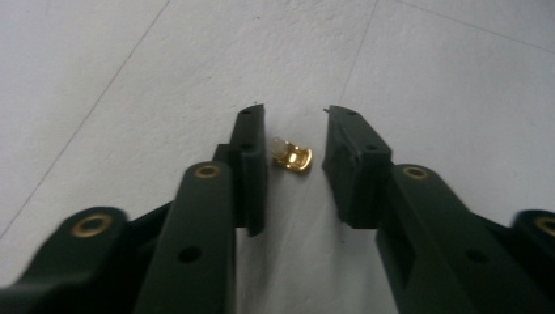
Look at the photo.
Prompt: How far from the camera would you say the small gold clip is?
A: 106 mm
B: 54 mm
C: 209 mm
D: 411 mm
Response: A

